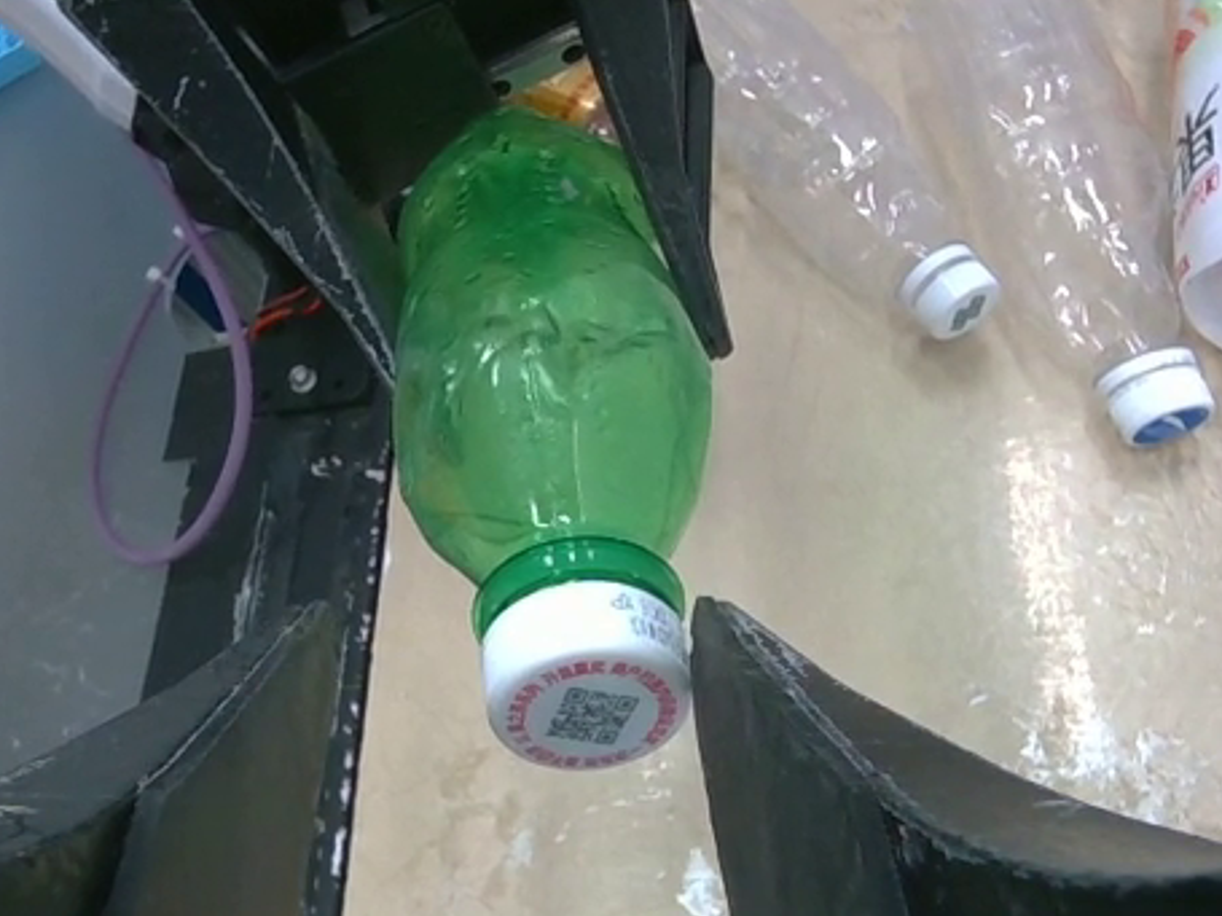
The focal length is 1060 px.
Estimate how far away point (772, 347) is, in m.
0.450
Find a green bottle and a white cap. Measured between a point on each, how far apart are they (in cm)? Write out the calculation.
Green bottle: pixel (554, 374), depth: about 17.0 cm
White cap: pixel (589, 654), depth: about 14.0 cm
Offset in the image plane: about 4.0 cm
Depth offset = 17.0 - 14.0 = 3.0 cm
Straight-line distance = sqrt(offset in the image plane^2 + depth offset^2) = sqrt(4.0^2 + 3.0^2) = 5.0 cm
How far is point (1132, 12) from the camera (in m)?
0.460
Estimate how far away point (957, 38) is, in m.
0.421
